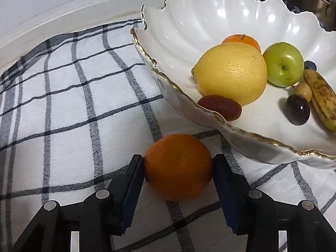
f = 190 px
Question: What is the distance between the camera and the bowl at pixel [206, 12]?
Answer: 24.0 cm

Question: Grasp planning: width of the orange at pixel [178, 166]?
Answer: 4.1 cm

